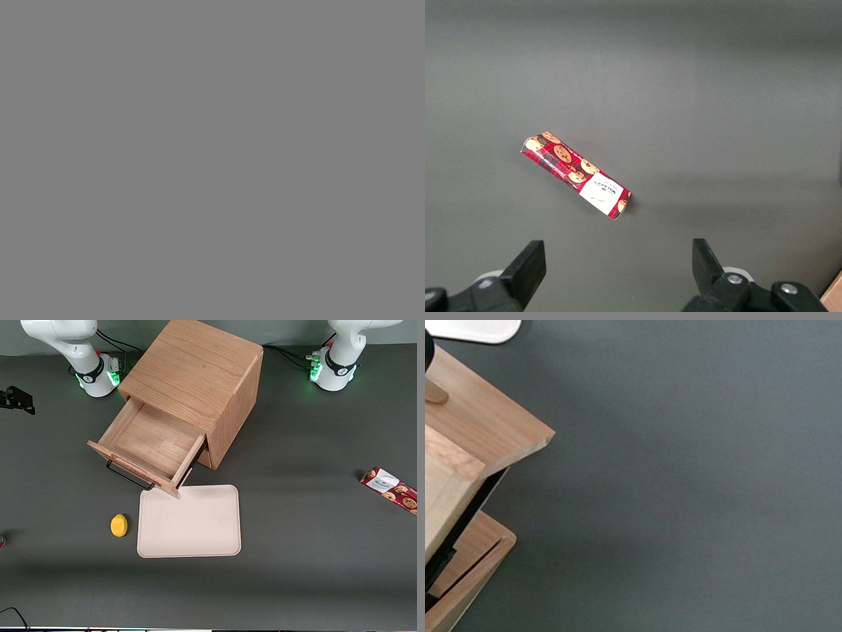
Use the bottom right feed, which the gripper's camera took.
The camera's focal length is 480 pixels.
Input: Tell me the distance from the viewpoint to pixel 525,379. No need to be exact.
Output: I'd say 58 cm.
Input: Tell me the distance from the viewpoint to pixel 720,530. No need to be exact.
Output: I'd say 60 cm.
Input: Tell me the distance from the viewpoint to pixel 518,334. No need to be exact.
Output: I'd say 57 cm.
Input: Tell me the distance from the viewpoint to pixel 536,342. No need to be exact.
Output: I'd say 57 cm.
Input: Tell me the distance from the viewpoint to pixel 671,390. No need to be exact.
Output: I'd say 56 cm.
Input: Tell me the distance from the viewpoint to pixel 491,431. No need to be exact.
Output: I'd say 32 cm.
